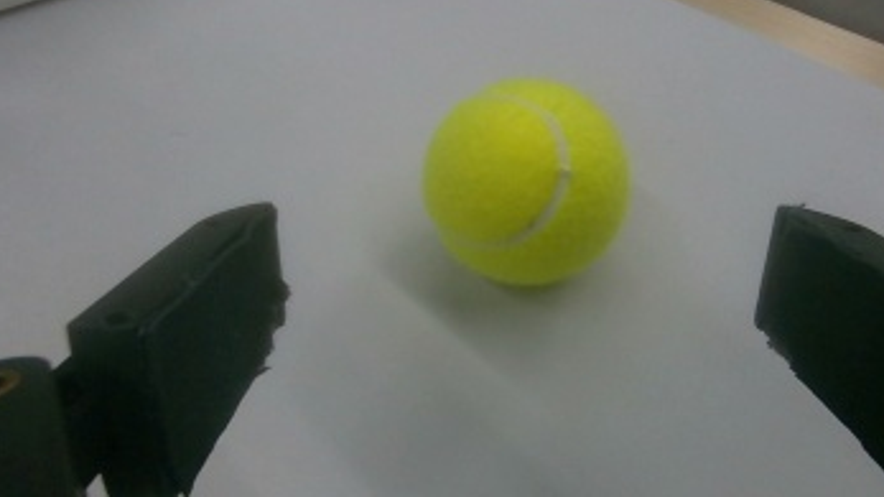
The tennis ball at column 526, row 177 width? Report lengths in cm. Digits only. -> 6.2
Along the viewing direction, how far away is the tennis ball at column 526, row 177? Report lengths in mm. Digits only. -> 155
